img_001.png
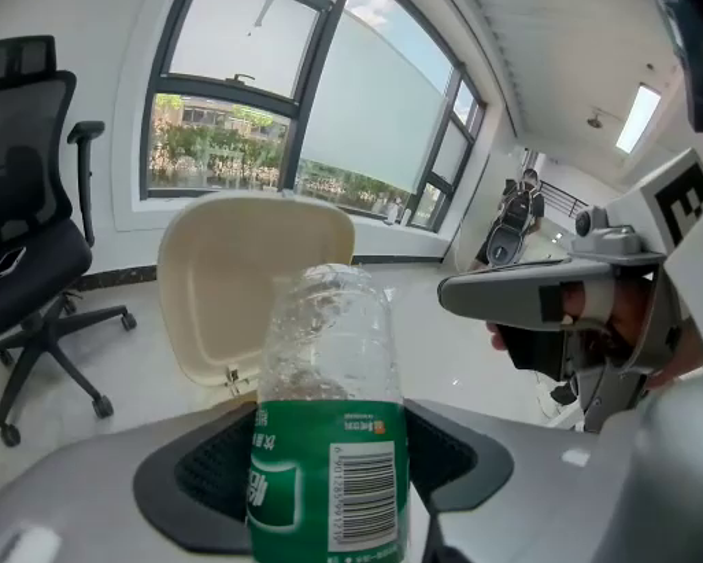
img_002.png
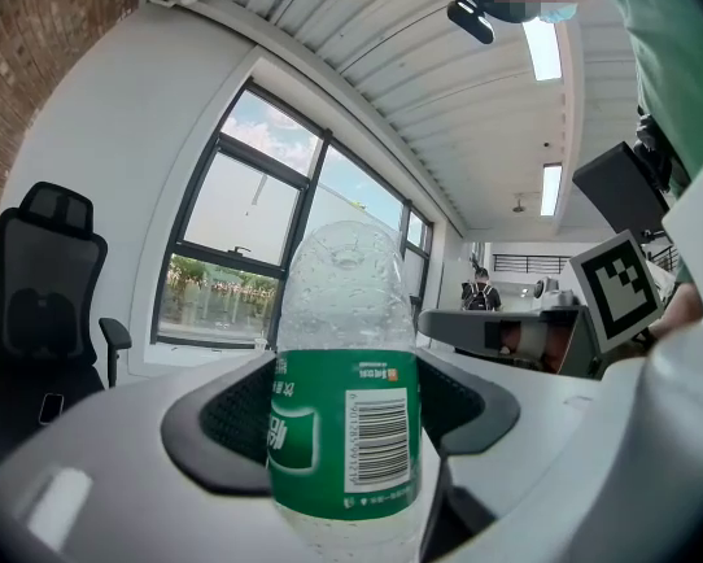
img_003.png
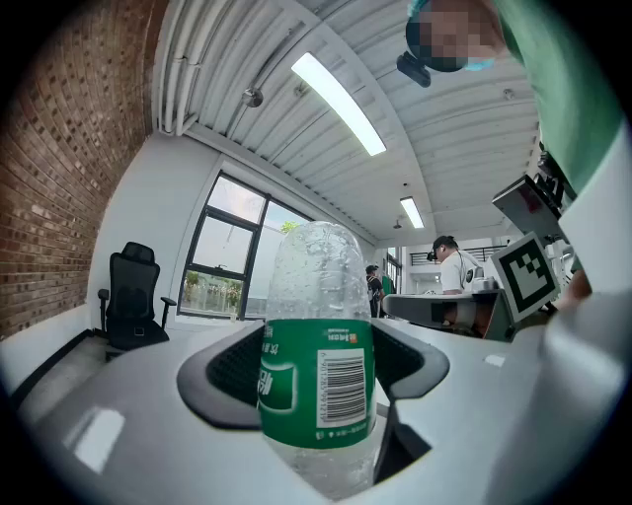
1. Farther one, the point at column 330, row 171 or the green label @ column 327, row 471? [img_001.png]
The point at column 330, row 171.
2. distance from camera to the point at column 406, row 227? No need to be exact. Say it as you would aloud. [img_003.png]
Three hundred sixty-three centimetres.
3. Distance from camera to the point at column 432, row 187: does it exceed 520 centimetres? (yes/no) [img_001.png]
No.
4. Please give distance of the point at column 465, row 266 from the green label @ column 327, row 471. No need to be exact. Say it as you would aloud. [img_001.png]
Three hundred thirty-four centimetres.
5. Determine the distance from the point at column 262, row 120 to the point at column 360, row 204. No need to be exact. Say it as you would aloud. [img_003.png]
Two hundred thirty-seven centimetres.
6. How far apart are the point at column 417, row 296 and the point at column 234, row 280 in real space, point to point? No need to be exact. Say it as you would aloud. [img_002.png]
Two hundred ninety centimetres.
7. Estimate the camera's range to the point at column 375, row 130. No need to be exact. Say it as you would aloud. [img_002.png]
One hundred sixty-seven centimetres.
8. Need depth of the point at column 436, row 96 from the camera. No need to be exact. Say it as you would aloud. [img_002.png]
One hundred twenty-six centimetres.
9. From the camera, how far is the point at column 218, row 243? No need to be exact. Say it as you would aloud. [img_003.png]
One hundred ninety-five centimetres.
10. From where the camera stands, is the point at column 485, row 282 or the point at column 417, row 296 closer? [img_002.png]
The point at column 485, row 282.
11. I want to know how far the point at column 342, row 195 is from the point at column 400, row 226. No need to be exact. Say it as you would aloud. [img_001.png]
Ninety-one centimetres.
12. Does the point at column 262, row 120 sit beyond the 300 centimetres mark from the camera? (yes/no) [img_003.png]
No.
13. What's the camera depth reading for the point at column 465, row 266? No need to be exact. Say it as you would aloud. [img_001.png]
Two hundred ninety-two centimetres.
